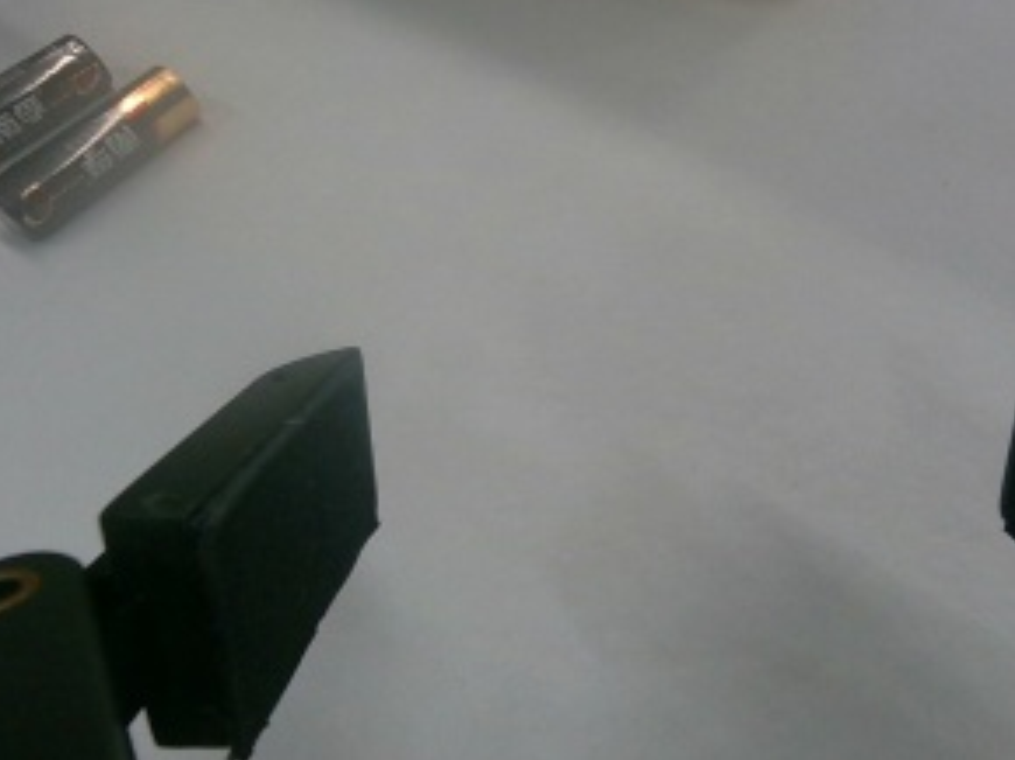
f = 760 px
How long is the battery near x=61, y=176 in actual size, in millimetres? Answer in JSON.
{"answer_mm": 48}

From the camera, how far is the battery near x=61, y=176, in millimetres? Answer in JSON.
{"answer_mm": 163}

